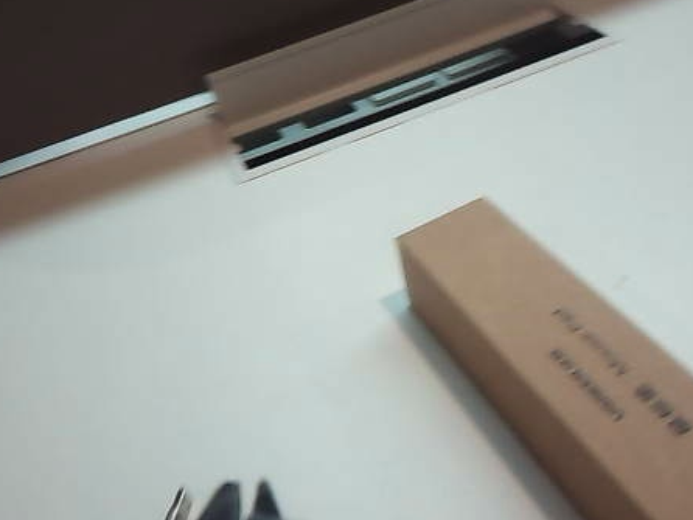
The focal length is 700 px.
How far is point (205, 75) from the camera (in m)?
0.71
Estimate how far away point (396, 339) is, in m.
0.45
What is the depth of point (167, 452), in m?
0.42
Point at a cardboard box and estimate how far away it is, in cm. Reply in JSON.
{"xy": [679, 485], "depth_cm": 28.5}
